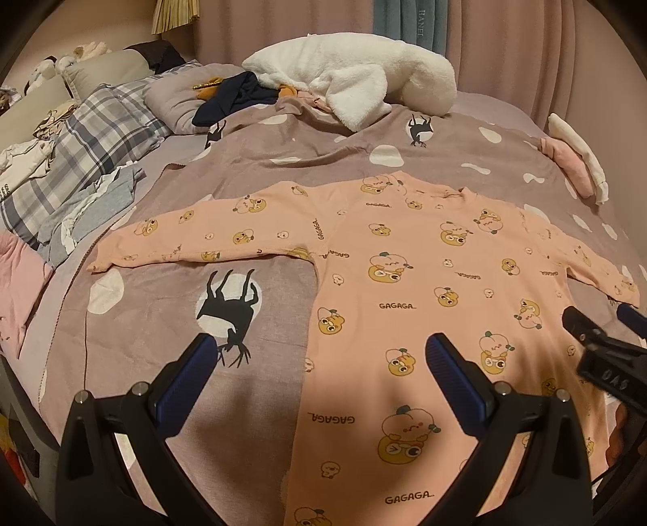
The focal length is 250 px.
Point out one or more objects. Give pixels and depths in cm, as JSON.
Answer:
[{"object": "white fleece blanket", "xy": [356, 81], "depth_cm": 44.6}, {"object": "small peach long-sleeved shirt", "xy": [404, 283], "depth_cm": 23.2}, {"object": "mauve bedspread", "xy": [182, 324], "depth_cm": 20.1}, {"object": "dark garment", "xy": [235, 97], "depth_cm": 52.1}]

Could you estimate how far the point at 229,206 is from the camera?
32.4 centimetres

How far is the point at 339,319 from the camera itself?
0.667 feet

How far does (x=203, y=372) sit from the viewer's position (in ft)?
0.291

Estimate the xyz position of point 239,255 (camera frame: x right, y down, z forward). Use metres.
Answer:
(-0.091, -0.010, 0.256)

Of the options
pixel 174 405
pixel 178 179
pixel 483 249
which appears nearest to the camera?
pixel 174 405

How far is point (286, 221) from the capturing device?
11.55 inches

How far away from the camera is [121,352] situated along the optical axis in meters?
0.173

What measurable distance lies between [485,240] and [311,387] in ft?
0.893

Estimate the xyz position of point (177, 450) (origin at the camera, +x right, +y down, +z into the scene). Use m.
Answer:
(-0.111, 0.141, 0.123)

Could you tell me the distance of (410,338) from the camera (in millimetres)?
191

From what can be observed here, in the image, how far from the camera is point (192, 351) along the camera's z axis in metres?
0.086

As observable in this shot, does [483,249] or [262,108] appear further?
[262,108]

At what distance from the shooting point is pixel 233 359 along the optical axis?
0.182m

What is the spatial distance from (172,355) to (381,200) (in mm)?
311

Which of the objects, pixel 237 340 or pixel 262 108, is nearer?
pixel 237 340

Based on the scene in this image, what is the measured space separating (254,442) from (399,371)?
0.121 m

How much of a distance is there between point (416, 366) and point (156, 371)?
0.720 feet
